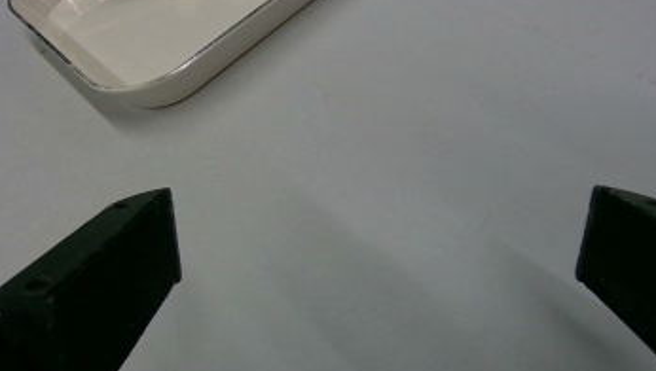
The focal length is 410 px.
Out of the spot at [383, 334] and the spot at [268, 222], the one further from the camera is the spot at [268, 222].
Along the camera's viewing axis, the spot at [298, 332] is 116 mm out.
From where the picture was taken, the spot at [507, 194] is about 127 mm away.
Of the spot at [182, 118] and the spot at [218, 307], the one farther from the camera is the spot at [182, 118].
